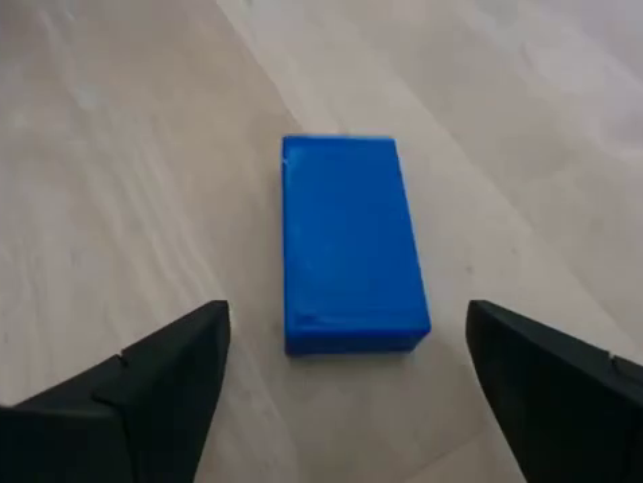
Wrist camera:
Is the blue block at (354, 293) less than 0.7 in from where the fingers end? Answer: yes
